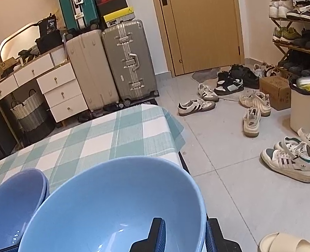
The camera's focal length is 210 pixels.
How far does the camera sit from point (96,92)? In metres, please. About 1.987 metres.
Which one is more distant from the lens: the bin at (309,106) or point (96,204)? The bin at (309,106).
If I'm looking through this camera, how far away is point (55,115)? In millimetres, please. About 2010 millimetres.
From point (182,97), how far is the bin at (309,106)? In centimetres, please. About 118.3 centimetres.
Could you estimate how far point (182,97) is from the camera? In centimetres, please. About 195.6 centimetres.
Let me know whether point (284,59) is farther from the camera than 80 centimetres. Yes.
